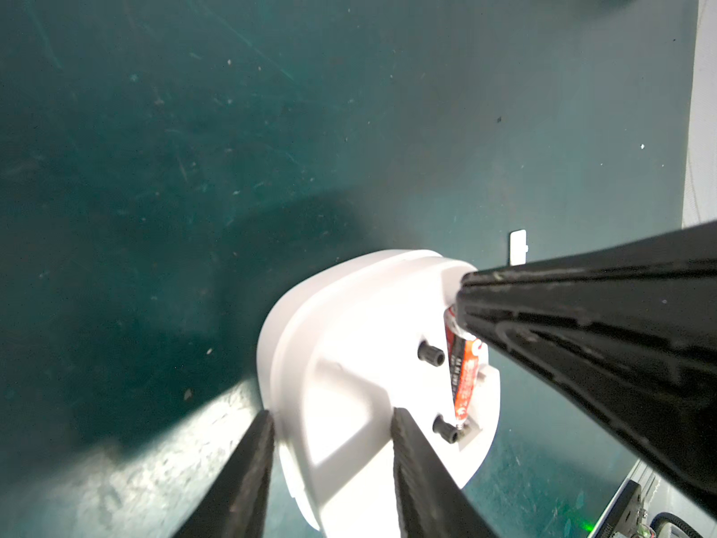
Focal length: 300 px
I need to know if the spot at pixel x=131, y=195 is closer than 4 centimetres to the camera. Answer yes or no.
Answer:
No
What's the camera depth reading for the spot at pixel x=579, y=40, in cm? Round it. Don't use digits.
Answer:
Twenty-two centimetres
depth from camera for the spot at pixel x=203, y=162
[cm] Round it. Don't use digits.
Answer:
Nine centimetres
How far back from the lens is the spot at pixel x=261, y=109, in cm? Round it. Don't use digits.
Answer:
Ten centimetres
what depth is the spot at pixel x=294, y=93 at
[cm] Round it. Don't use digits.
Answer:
Ten centimetres
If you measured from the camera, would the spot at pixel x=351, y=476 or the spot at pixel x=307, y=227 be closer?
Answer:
The spot at pixel x=351, y=476
